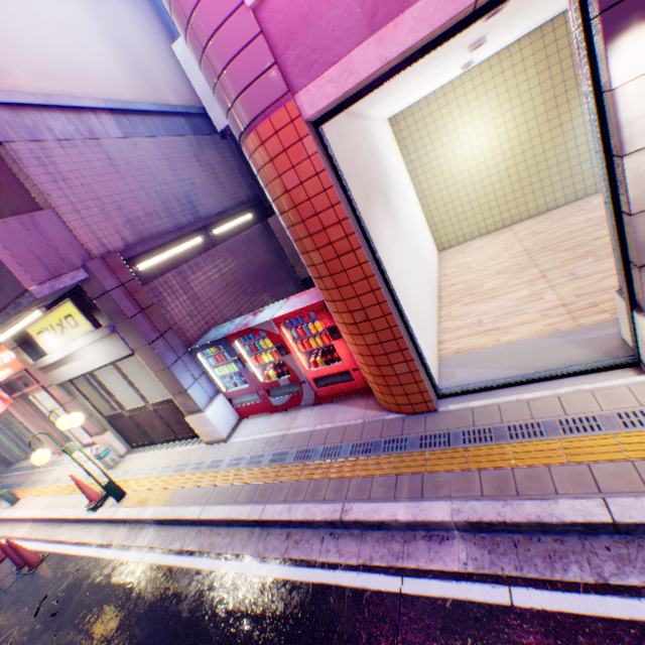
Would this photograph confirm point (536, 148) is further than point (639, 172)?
Yes

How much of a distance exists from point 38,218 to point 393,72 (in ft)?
19.2

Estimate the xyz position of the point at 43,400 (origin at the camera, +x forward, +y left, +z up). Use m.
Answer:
(14.55, 12.57, -3.52)

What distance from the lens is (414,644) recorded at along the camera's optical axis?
291 centimetres

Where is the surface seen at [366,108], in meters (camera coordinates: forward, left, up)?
(5.72, -0.78, 3.80)

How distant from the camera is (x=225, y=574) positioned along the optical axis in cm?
445

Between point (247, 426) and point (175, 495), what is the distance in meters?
1.81

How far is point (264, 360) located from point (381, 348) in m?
2.83

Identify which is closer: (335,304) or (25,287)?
(335,304)

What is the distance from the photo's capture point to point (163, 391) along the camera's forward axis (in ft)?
34.6

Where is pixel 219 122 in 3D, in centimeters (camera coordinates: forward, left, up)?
(859, 275, 533)

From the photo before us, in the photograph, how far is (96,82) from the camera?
22.8 ft

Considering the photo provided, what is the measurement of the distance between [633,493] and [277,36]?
5.46 m

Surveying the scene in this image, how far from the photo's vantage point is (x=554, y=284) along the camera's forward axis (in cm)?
624

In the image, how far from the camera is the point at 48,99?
5879mm

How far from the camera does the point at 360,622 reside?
3.24 m

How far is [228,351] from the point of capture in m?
6.49

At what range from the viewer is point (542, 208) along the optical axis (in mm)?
9508

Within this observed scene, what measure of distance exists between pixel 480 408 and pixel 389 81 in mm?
4177

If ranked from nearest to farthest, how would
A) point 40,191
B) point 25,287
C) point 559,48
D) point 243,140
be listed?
point 243,140
point 25,287
point 40,191
point 559,48

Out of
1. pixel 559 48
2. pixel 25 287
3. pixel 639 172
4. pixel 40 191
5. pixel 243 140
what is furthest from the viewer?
pixel 559 48

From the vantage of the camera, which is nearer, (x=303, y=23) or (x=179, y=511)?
(x=303, y=23)

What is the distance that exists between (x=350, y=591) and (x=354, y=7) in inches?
230
